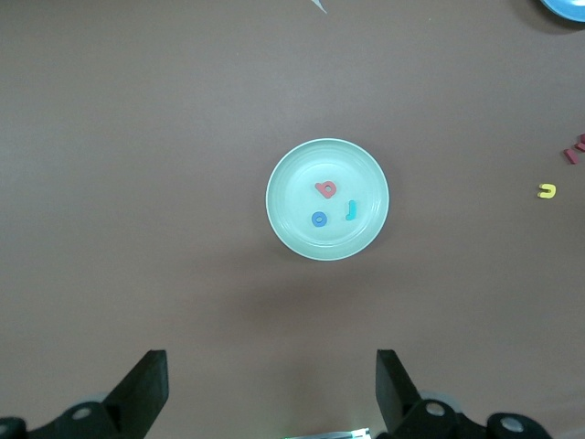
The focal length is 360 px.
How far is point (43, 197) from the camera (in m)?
0.596
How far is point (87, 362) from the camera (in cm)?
65.1
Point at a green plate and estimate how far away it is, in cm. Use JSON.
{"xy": [327, 194], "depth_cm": 58.7}
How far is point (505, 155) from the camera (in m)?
0.578
